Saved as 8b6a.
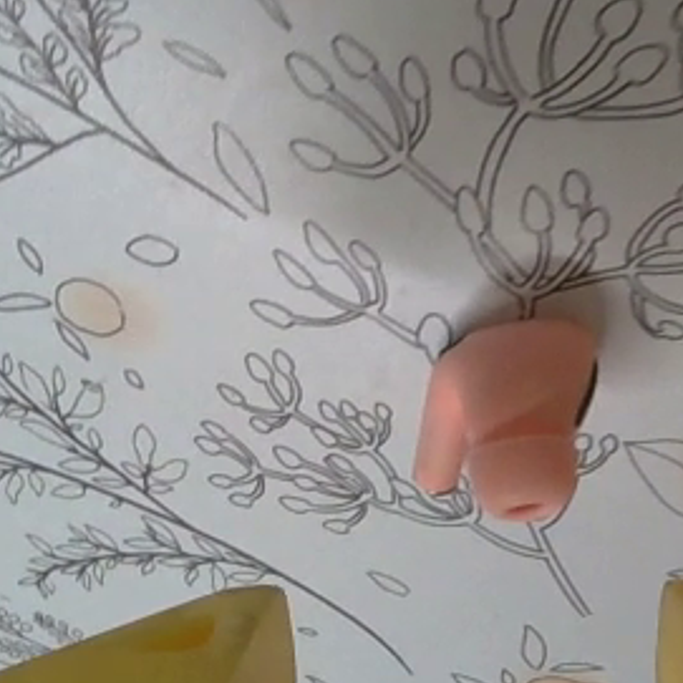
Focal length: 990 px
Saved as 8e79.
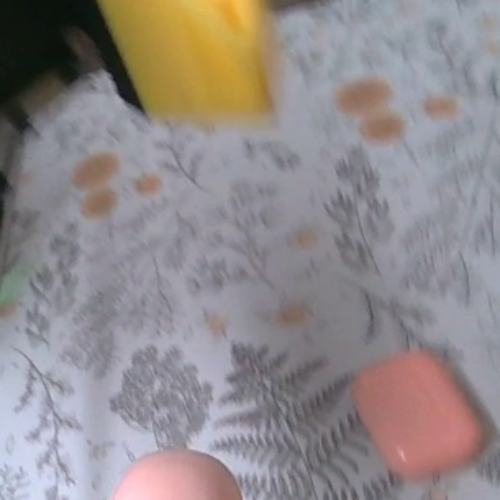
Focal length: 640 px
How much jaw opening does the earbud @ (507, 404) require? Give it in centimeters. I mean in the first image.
1.8 centimetres

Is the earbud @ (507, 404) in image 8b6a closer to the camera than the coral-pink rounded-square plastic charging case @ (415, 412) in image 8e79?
yes

